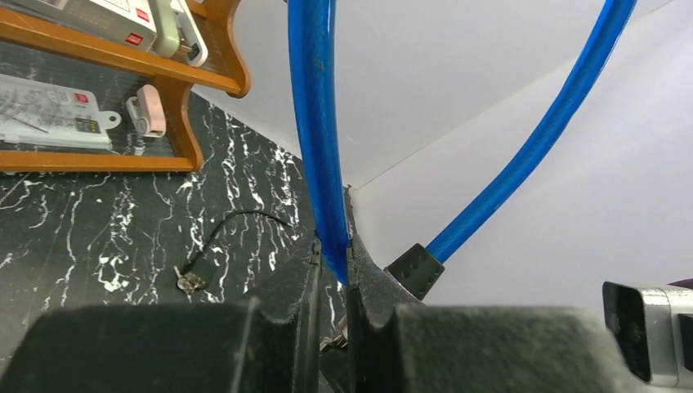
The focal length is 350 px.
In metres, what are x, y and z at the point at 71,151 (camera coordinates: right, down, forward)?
(-0.307, -0.055, 0.398)

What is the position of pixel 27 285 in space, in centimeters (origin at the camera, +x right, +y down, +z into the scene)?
(-28.9, 7.9, 32.3)

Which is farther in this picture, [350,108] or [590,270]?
[350,108]

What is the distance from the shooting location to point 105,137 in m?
0.429

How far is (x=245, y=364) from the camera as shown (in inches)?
1.26

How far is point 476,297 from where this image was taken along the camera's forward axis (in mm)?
691

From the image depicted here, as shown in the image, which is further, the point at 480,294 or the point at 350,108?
the point at 350,108

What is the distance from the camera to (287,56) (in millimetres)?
640

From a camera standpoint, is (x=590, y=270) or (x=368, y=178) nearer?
(x=590, y=270)

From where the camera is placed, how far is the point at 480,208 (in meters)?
0.167

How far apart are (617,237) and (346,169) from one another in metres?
0.579

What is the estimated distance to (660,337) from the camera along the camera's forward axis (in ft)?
0.484

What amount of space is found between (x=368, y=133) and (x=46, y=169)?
613 mm

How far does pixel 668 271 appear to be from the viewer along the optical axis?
1.733ft

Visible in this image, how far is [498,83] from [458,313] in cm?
84.4

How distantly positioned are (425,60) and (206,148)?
1.475ft

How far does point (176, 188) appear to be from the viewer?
0.508 metres
